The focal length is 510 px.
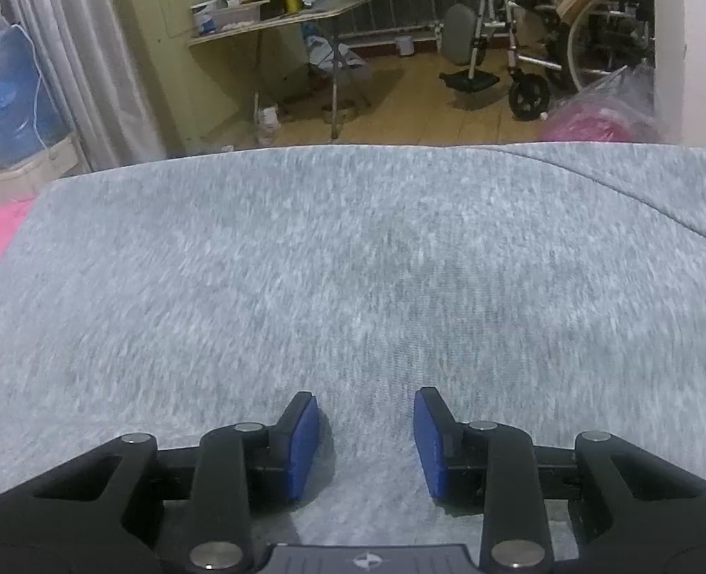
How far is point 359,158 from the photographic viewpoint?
220mm

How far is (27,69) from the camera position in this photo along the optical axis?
3.706 ft

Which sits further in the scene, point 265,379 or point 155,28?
point 155,28

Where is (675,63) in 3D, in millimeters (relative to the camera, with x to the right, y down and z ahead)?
(744, -517, 945)

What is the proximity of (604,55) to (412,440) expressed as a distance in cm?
157.2

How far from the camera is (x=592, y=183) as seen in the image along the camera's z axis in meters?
0.18

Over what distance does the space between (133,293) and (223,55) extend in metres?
1.83

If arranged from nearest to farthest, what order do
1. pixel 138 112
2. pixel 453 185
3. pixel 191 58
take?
pixel 453 185 < pixel 138 112 < pixel 191 58

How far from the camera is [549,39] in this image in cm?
140.4

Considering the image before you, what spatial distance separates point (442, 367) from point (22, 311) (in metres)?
0.20

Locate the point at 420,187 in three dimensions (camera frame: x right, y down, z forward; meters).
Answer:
(0.027, -0.039, 0.201)

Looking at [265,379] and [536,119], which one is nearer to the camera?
[265,379]

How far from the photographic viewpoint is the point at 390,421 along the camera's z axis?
144mm

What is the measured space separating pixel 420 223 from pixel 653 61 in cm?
137.8

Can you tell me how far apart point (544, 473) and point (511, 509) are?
1.9 cm

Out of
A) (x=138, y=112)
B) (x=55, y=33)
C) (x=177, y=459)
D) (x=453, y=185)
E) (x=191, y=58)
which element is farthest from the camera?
(x=191, y=58)

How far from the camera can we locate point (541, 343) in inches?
5.81

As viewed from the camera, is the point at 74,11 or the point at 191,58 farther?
the point at 191,58

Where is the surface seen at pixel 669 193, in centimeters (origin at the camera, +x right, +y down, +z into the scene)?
(12.3, -3.6, 17.2)

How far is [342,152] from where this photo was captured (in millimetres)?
224

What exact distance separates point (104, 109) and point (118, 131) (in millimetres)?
81

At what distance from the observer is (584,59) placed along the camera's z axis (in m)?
1.34

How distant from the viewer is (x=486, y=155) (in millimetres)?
206
